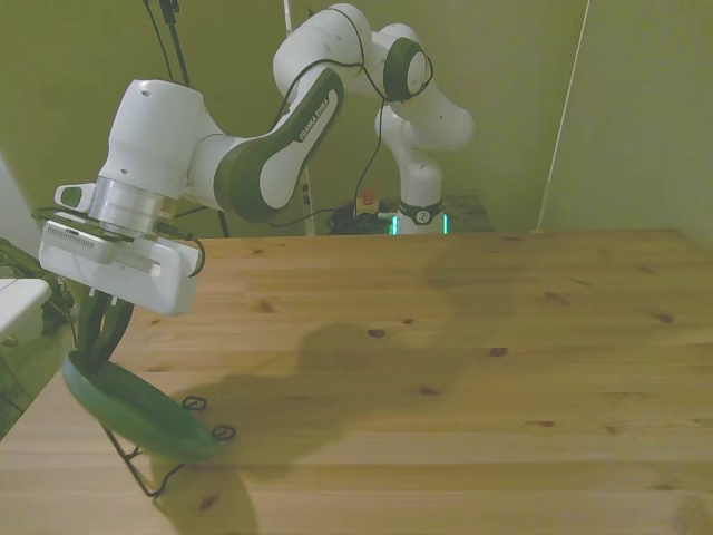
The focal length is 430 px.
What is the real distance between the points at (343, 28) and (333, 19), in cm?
1.9
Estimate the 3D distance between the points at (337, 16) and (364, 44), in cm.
5.7
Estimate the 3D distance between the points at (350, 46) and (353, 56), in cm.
1.5
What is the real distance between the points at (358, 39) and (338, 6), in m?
0.06
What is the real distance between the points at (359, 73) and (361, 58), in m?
0.07
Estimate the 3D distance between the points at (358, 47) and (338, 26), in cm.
4.2
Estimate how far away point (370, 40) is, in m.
0.69
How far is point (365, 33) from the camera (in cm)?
67.1
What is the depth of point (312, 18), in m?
0.65
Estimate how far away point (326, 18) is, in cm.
63.9
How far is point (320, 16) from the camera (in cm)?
64.4
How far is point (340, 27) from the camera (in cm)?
63.8
